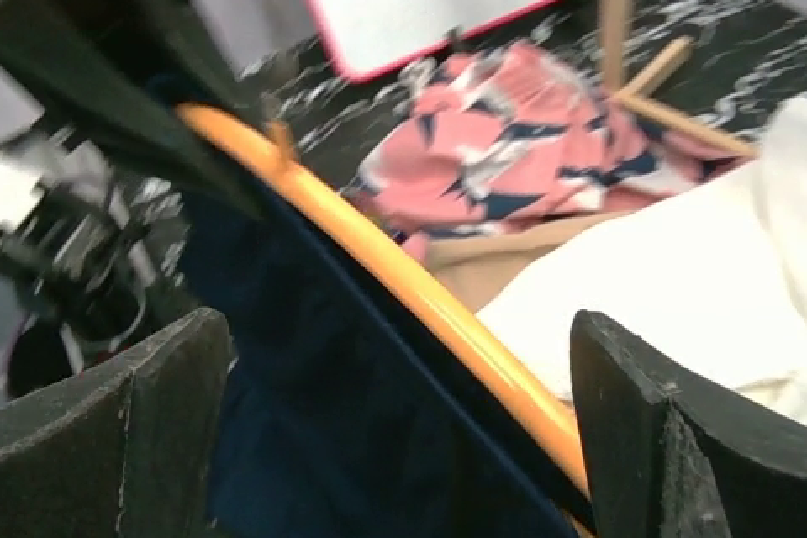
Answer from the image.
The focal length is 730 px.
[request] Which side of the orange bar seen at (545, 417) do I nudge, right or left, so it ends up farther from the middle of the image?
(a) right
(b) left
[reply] (b)
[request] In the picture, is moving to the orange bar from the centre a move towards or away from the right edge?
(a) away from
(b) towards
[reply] (b)
